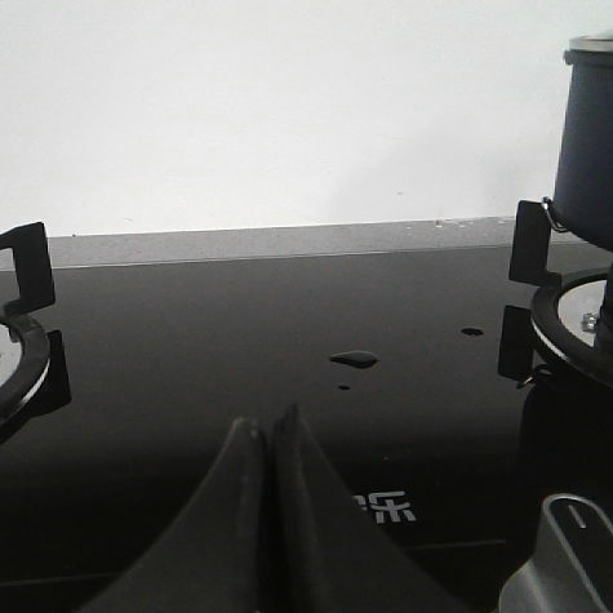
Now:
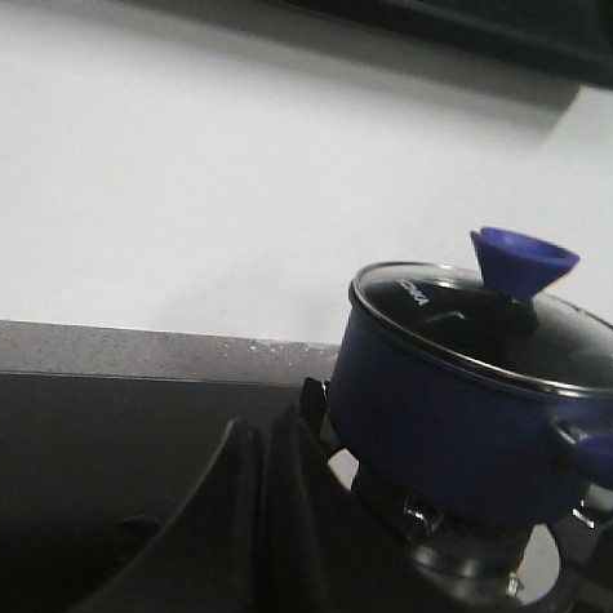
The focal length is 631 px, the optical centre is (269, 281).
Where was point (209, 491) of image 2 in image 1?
on the gripper
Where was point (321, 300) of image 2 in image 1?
[511, 162]
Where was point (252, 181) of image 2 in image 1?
[411, 33]
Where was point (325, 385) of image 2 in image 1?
[547, 203]
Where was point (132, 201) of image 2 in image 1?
[286, 82]
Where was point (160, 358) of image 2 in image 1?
[341, 243]
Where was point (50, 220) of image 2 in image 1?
[208, 117]
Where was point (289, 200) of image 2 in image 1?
[457, 48]
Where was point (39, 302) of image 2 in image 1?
[210, 209]
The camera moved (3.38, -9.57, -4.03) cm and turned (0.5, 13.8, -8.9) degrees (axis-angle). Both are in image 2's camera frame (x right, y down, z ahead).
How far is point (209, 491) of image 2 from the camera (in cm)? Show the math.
Same point in image 1: it moves with the camera, so can't triangulate
Depth by eye ≈ 8.3 cm
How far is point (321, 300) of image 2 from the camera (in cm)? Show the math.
Same point in image 1: (511, 162)
Lens distortion: small
Corrected for the turn = (511, 162) rotated by (-0.5, -13.8, 8.9) degrees = (363, 200)
Parallax in y = 200 − 300 = -100 px
Pixels from centre = 200 − 281 = -81 px
Depth = (focal length × move down − pixels from centre × move ahead) ÷ parallax = (631 × (-9.57) − (-81) × (-4.03)) ÷ (-100) = (-6038.67 − 326.43) ÷ (-100) = -6365.1 ÷ (-100) = 63.7 cm
